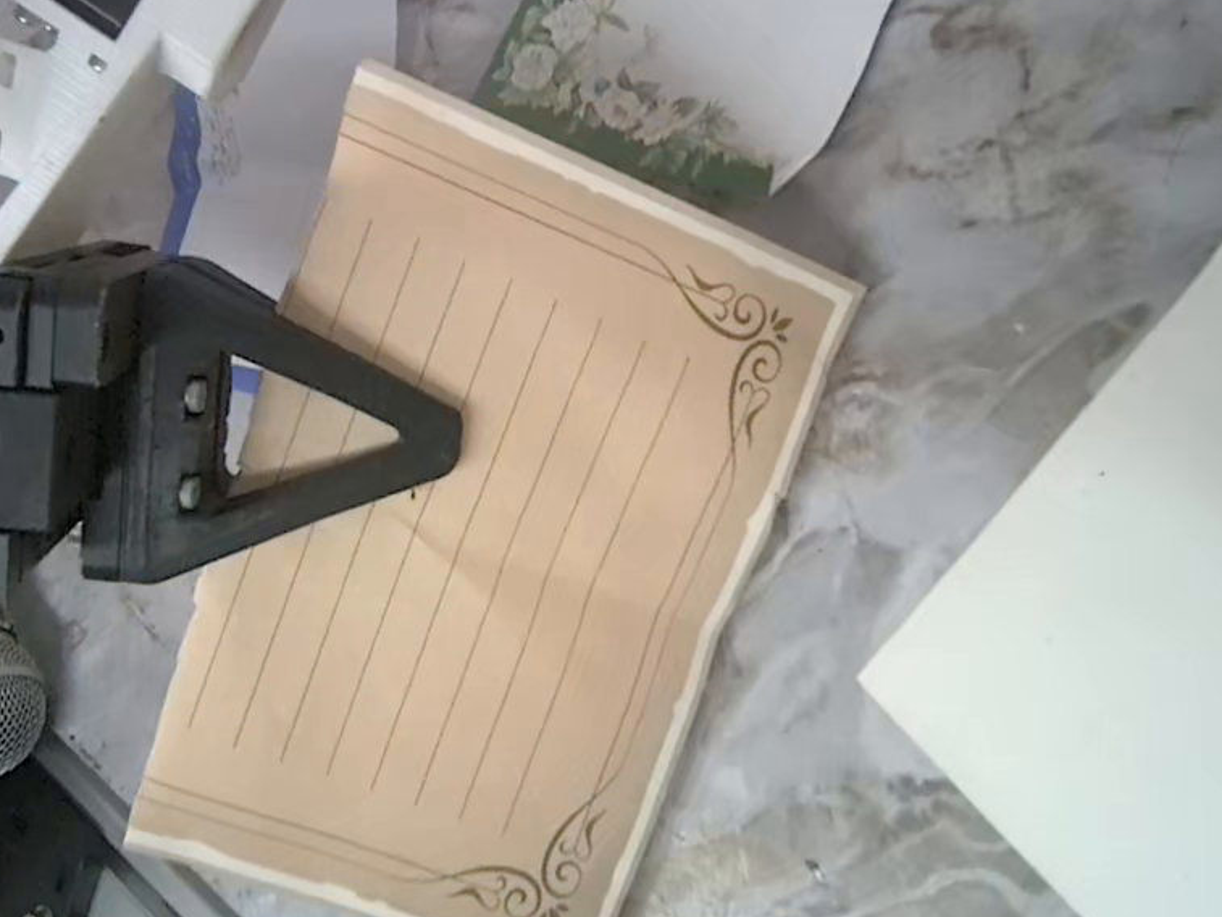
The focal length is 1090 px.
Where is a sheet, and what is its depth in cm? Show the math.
Position in the image: (436, 678)
Endpoints: (381, 915), (610, 172)
Size in pixels = sqrt((610 - 381)^2 + (915 - 172)^2) = 777 px
Actual size ≈ 18.2 cm
Distance = focal length * actual size / size in pixels = 1090 * 18.2 / 777 = 25.5 cm
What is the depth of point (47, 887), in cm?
42.6
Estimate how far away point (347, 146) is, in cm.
25.1
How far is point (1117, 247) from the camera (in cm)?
25.0
